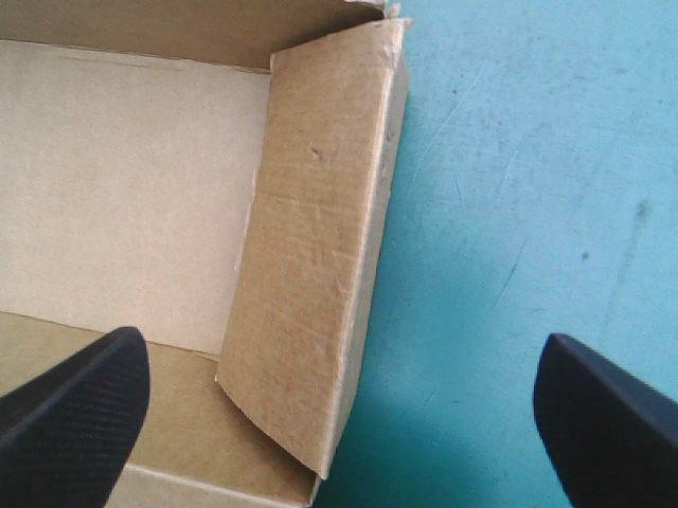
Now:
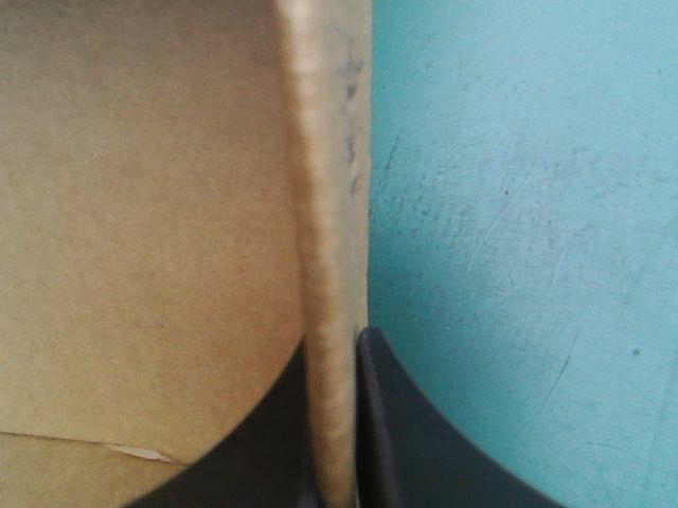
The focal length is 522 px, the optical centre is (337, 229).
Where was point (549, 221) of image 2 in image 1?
[499, 122]
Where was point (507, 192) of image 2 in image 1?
[456, 91]
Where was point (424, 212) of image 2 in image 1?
hidden
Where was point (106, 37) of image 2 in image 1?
out of view
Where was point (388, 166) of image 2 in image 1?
hidden
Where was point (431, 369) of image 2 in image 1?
[377, 285]
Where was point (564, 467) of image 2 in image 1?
[509, 372]
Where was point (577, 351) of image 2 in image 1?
[525, 258]
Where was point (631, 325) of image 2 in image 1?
[581, 229]
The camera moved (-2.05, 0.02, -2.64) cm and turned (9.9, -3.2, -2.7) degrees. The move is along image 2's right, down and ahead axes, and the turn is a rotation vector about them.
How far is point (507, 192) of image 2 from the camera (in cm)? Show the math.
Match in image 1: (456, 91)
Lens distortion: small
With the camera's turn undone = (456, 91) rotated by (-9.9, 3.2, 2.7) degrees = (487, 189)
Disparity in x = 487 − 507 = -20 px
Pixels from centre = 487 − 337 = 150 px
Depth = (focal length × move right − pixels from centre × move ahead) / disparity = (522 × (-2.05) − 150 × (-2.64)) / (-20) = (-1070.1 − (-396)) / (-20) = -674.1 / (-20) = 33.7 cm
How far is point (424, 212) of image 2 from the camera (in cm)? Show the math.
Match in image 1: hidden, so can't triangulate
Estimated depth ≈ 34.6 cm
